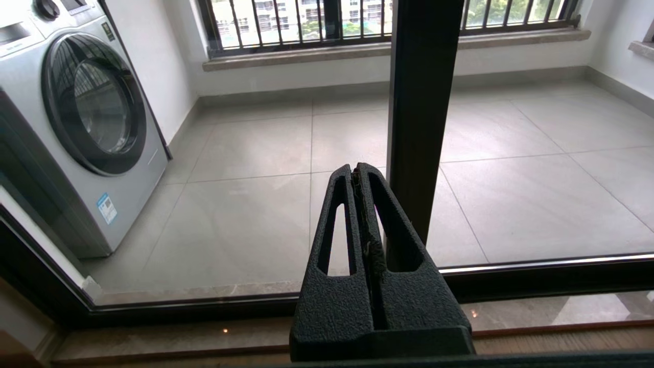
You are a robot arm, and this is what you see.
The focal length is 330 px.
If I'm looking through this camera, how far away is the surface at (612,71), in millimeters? I'd say 1780 mm.
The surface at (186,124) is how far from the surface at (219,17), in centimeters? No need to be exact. Roughly 76 cm.
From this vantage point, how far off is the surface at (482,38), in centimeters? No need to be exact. 185 cm from the camera.
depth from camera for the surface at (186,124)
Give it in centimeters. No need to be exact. It's about 200 cm away.
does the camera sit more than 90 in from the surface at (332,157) no
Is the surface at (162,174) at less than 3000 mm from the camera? yes
